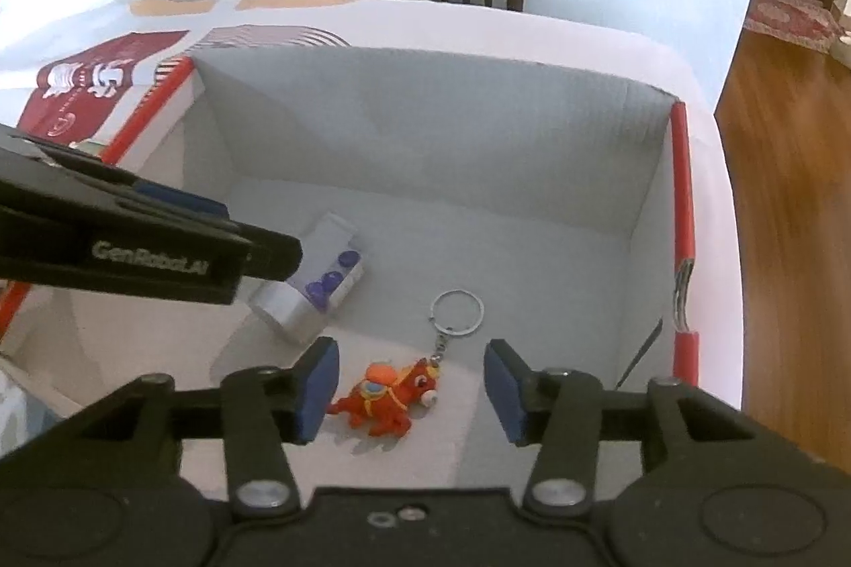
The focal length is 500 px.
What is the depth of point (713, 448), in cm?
5.9
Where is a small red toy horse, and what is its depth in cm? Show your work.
Position in the image: (384, 397)
Edges: (366, 371), (408, 414)
Span in the image = √((408 − 366)² + (414 − 371)²) = 60 px
Actual span ≈ 2.9 cm
Distance from the camera = focal length × actual span / span in the image = 500 × 2.9 / 60 = 24.2 cm
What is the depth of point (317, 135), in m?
0.297
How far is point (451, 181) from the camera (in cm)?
29.5
